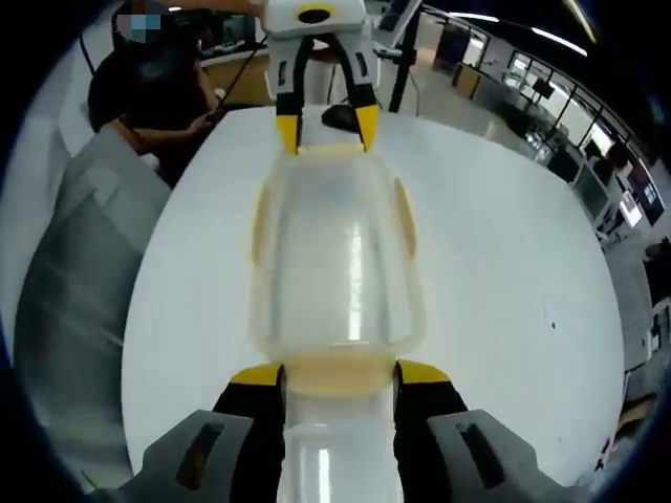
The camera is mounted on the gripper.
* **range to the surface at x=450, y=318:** 21.0 centimeters.
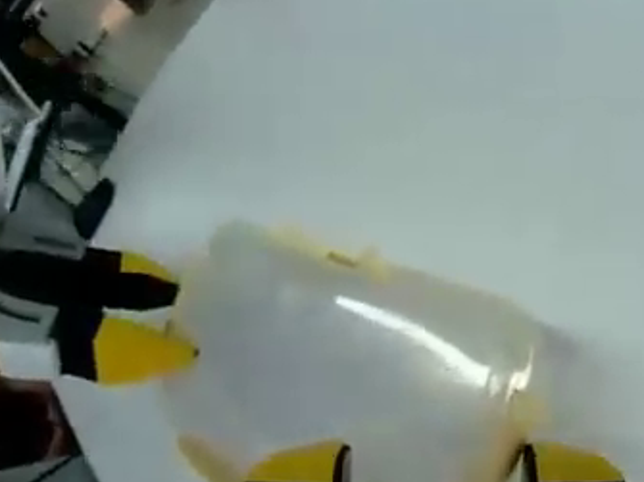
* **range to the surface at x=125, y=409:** 35.0 centimeters.
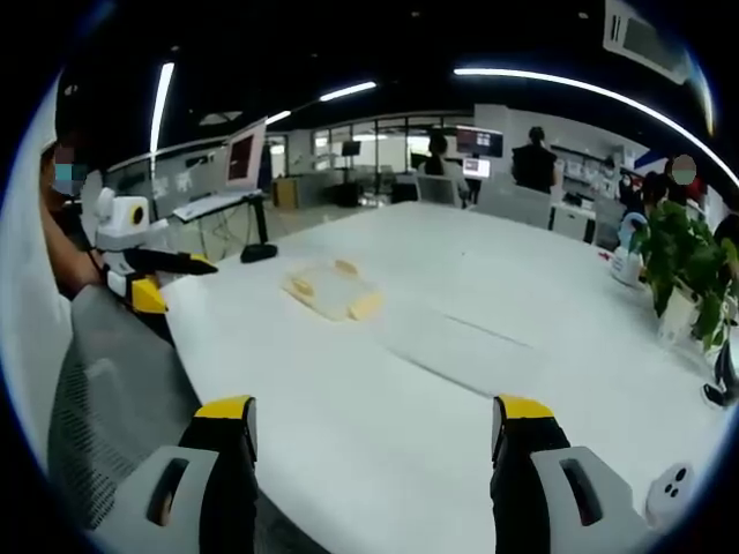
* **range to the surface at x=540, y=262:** 54.1 centimeters.
